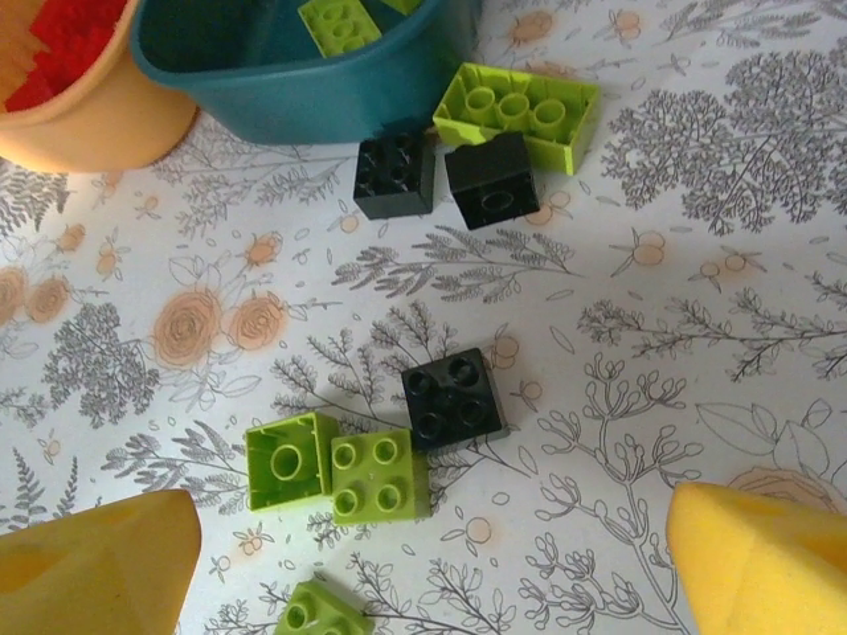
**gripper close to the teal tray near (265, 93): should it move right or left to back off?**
right

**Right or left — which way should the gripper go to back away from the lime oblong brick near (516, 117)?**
left

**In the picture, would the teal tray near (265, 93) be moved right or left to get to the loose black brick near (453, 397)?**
right

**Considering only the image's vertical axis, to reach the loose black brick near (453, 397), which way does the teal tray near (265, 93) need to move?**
down

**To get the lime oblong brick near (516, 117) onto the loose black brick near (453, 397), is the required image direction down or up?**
down

